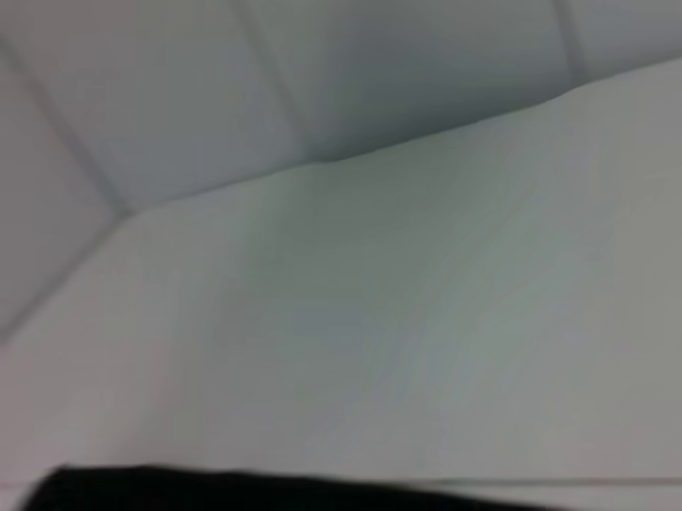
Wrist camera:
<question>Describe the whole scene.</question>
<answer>A plain, pale surface fills most of the view, meeting a greyish surface divided by straight lines, like tiles or panels. A dark shape covers part of the bottom edge. The picture is blurry and no distinct objects can be made out.</answer>
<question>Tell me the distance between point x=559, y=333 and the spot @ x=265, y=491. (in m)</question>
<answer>0.236</answer>
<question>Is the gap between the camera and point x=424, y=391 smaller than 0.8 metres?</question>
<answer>yes</answer>
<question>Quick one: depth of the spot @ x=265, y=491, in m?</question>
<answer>0.455</answer>
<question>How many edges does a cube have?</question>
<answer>Twelve</answer>
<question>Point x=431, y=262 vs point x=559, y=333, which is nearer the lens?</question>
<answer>point x=559, y=333</answer>
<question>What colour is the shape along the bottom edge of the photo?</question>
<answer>Black</answer>
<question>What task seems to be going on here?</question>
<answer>No clear task is visible</answer>
